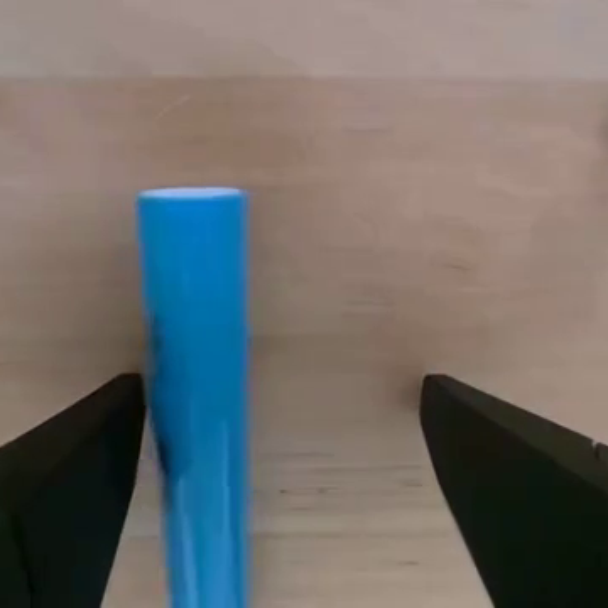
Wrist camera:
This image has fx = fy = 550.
Wrist image vertical direction from the tool axis for the blue marker at (193, 372) - Up
the blue marker at (193, 372) z-depth - 97 millimetres
lateral correction for the blue marker at (193, 372) - Left
